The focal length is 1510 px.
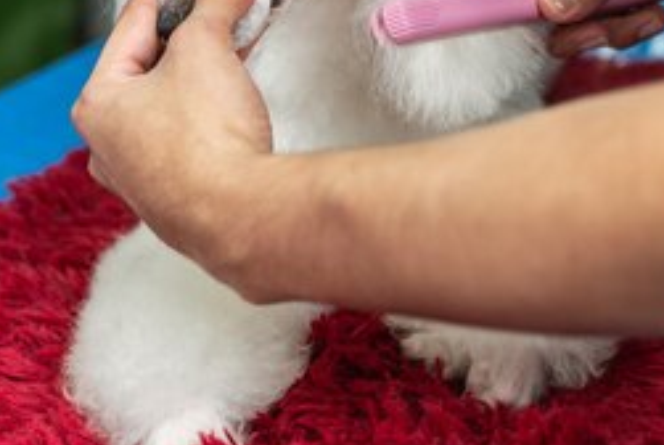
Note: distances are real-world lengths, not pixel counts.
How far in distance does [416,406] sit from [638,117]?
37cm

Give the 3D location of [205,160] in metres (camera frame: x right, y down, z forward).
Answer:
(-0.05, -0.02, 0.56)

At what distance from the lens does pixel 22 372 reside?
0.82m

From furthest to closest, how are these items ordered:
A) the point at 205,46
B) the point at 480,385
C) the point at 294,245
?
the point at 480,385 > the point at 205,46 > the point at 294,245

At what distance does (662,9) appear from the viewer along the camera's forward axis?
888 mm

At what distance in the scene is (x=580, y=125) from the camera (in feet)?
1.41

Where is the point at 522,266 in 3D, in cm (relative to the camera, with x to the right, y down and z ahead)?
(5, 1, 43)

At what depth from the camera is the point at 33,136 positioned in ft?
3.78

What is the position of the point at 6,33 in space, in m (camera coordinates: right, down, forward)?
(-0.49, -0.29, 2.36)

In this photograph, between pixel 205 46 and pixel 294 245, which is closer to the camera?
pixel 294 245

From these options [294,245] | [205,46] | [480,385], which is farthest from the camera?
[480,385]

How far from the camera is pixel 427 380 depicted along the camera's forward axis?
0.78 m

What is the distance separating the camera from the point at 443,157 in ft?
1.50

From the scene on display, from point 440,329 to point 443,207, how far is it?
353 millimetres

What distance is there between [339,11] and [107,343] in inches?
8.8

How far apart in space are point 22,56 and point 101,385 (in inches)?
65.6

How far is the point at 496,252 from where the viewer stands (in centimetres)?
43

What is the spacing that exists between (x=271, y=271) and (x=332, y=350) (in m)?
0.30

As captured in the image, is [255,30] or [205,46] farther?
[255,30]

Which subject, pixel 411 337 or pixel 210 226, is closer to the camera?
pixel 210 226

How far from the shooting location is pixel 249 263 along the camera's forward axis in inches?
20.5

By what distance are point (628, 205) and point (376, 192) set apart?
0.09 m

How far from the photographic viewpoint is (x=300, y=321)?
81 centimetres
